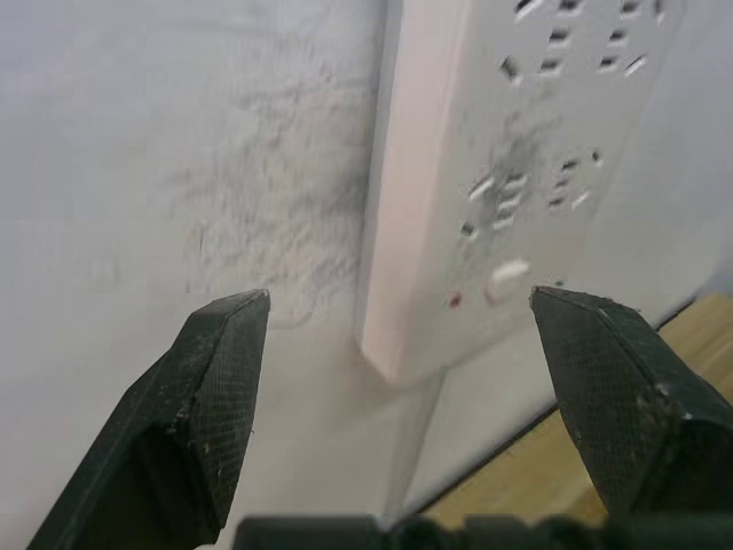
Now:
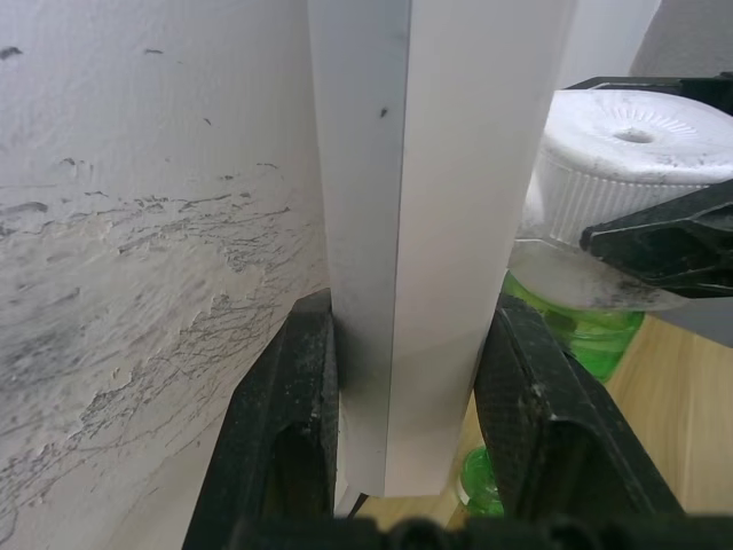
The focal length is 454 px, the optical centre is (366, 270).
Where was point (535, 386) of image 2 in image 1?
on the gripper
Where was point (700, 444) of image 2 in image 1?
out of view
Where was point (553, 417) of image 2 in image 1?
on the gripper
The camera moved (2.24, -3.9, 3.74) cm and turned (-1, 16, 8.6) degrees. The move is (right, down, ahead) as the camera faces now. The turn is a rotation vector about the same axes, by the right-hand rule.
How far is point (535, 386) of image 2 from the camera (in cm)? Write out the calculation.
Same point in image 1: it moves with the camera, so can't triangulate
Estimated depth ≈ 6.3 cm
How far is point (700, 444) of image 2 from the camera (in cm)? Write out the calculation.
Same point in image 1: out of view, so can't triangulate
Estimated depth ≈ 37.6 cm
